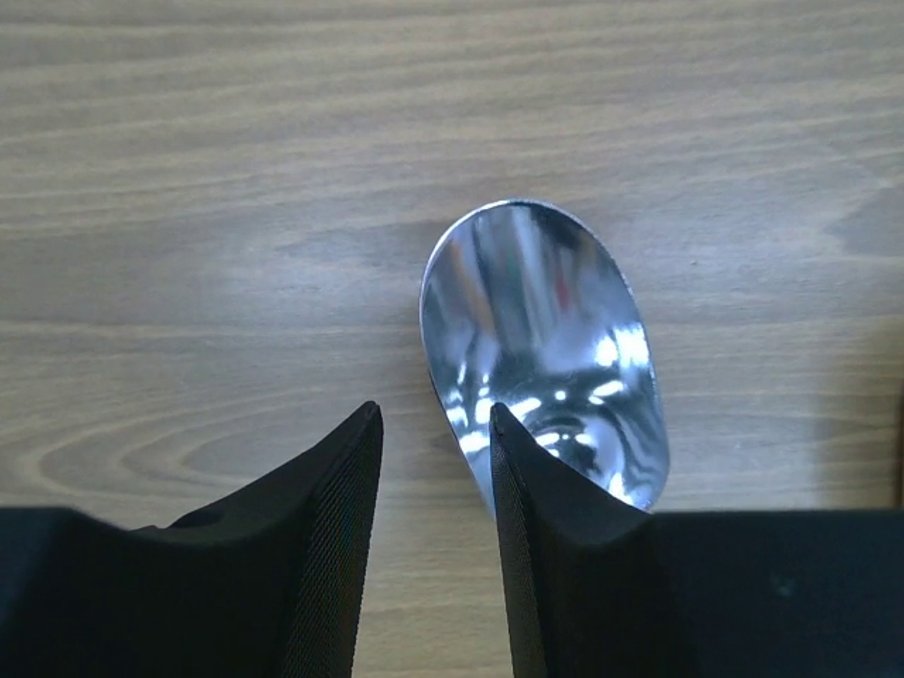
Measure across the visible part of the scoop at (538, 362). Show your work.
True span ≈ 7.0 cm
Endpoints: (434, 386), (646, 339)
Span in the image = √((646 - 434)² + (386 - 339)²) = 217 px
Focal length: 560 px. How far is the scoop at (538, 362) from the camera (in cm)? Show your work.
Depth = focal length · true span / span in the image = 560 · 7.0 / 217 = 18.1 cm
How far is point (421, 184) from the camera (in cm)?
19.1
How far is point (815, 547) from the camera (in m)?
0.032
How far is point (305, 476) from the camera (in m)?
0.094
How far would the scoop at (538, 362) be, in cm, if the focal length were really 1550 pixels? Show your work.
Depth = focal length · true span / span in the image = 1550 · 7.0 / 217 = 50.0 cm
